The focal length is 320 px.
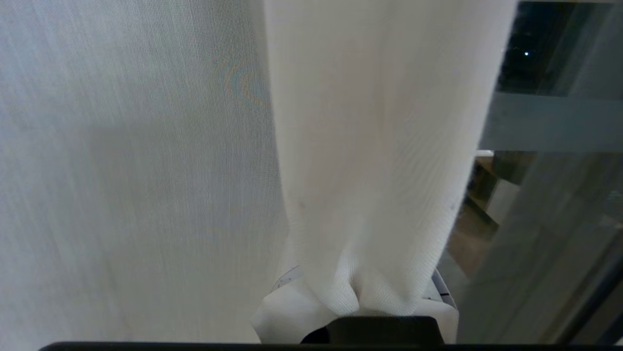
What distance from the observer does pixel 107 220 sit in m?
0.352

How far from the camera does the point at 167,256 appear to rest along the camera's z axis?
0.396 meters

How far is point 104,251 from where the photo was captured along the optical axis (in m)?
0.372

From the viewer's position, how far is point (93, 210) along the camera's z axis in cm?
33.9

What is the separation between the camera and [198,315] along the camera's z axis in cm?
45.0

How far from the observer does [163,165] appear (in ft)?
1.043

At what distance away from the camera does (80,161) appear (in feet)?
1.027

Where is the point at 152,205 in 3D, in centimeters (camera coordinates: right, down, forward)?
(-17.7, 2.6, 35.1)

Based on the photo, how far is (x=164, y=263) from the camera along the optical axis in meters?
0.401

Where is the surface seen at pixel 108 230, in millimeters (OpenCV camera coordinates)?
(-231, 55, 359)

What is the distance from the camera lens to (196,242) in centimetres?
38.3
